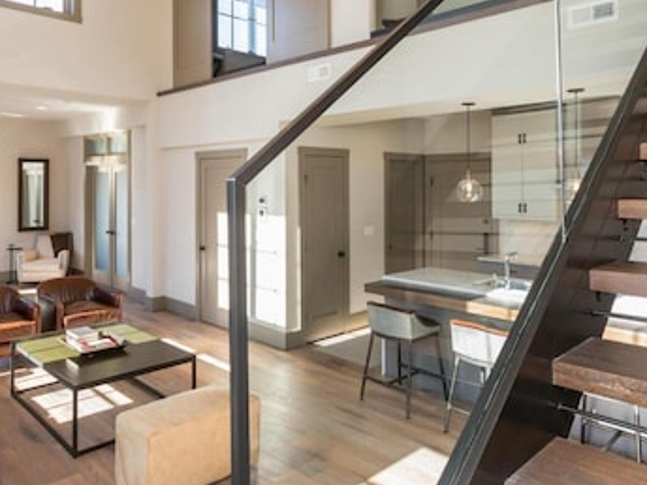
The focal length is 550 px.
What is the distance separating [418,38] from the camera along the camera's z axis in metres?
1.90

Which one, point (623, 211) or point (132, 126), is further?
point (132, 126)

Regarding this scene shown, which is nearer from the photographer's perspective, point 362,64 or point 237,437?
point 237,437

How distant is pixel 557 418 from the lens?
167 centimetres

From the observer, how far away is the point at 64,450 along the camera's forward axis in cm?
369

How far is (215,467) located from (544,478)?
2.25m

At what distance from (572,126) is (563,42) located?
0.35 m

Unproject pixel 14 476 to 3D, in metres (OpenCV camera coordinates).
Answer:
(-1.81, 1.35, 3.38)

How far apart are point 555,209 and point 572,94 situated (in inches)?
18.0

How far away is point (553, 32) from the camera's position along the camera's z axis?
209 centimetres

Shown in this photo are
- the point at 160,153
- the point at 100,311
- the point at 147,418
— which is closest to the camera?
the point at 147,418

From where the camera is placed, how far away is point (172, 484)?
10.1ft

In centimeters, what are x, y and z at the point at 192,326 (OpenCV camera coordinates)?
(-155, 96, 667)

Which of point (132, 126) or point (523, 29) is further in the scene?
point (132, 126)

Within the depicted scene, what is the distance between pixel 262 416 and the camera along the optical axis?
4.53ft

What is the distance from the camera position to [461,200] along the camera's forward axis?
2945mm

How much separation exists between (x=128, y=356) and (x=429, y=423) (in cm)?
309

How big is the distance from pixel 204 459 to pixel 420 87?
2384mm

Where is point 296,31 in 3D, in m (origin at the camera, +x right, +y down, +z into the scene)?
(-0.28, -2.17, 5.42)

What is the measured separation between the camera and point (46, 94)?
643 centimetres

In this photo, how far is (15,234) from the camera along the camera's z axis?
31.7 ft

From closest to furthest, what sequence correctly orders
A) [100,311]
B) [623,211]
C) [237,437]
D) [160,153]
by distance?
[237,437] < [623,211] < [100,311] < [160,153]

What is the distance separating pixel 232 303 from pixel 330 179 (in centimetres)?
82
